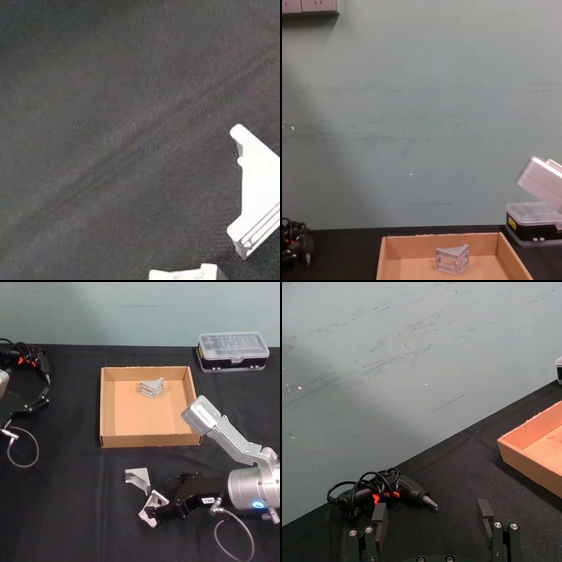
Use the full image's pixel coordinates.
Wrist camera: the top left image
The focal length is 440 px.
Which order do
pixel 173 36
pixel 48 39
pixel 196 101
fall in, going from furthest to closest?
pixel 48 39 > pixel 173 36 > pixel 196 101

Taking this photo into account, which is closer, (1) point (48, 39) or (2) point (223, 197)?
(2) point (223, 197)

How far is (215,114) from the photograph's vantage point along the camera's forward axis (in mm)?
248

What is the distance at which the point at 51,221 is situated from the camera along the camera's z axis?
251 mm

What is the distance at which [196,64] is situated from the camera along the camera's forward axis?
10.54 inches

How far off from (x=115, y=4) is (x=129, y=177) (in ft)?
0.44

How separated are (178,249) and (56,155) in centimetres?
9.5

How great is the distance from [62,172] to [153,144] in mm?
56

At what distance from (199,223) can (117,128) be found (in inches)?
3.04

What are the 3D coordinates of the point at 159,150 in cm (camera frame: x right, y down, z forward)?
(1.1, 0.6, 24.9)

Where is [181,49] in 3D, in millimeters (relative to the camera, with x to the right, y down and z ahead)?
(26, -56, 276)

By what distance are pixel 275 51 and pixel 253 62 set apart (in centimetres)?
1.5

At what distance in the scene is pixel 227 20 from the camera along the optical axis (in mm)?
275

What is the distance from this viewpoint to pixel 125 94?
0.898 feet

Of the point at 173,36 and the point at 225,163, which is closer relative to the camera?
the point at 225,163

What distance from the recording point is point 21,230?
0.25m

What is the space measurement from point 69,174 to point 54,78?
0.240ft

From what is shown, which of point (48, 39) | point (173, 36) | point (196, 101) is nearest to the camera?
point (196, 101)

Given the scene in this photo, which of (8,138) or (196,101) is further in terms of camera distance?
(8,138)

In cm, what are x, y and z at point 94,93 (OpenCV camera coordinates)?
(-2.8, -2.9, 28.1)

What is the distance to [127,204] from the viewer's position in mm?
240

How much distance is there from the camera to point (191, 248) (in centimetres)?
21.8

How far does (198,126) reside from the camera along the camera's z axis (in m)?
0.25
